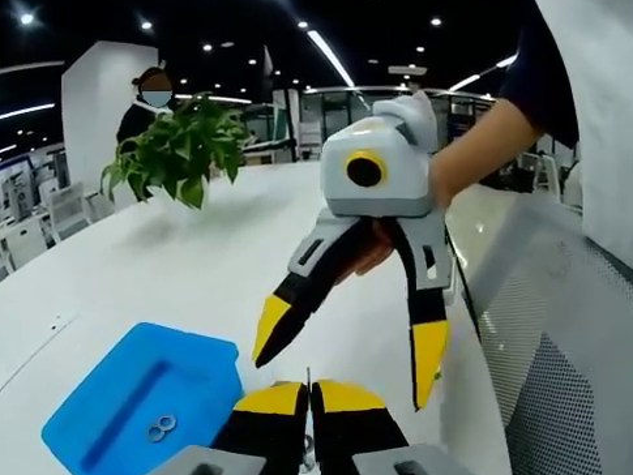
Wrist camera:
Pixel <249, 89> or pixel <99, 114>, farther from camera?
pixel <249, 89>

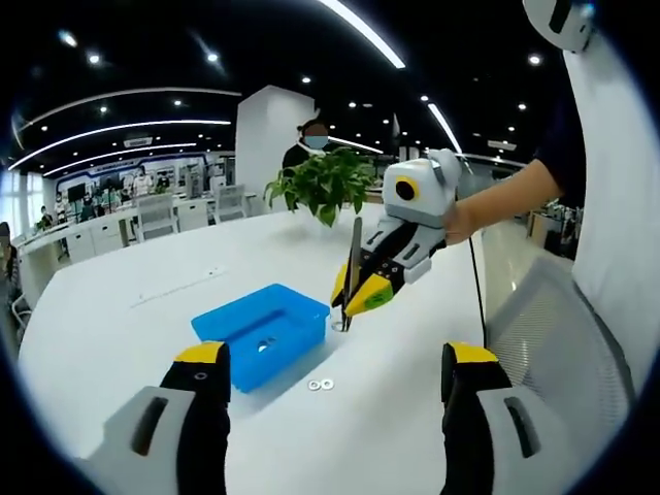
Pixel <448, 216> or pixel <170, 202>, farther from camera?
pixel <170, 202>

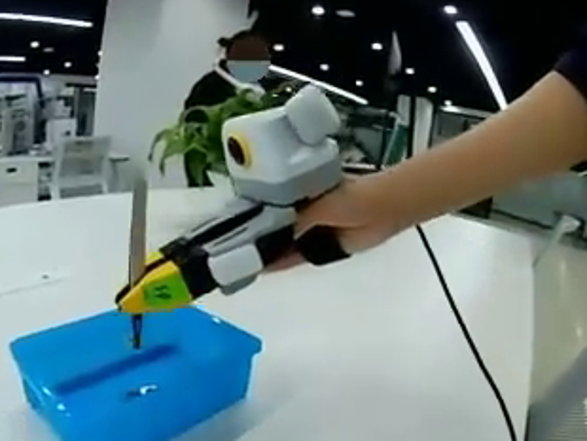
Pixel <199, 345> or pixel <464, 76>, farther from camera?
pixel <464, 76>

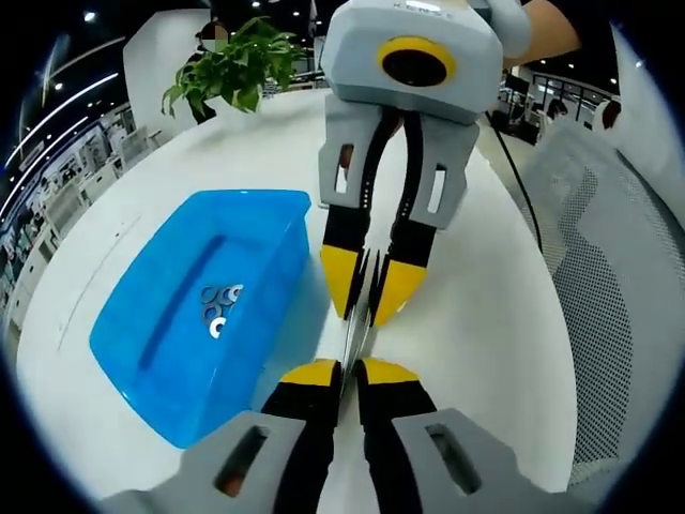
Pixel <278, 174> or pixel <194, 221>, farther from camera?
pixel <278, 174>

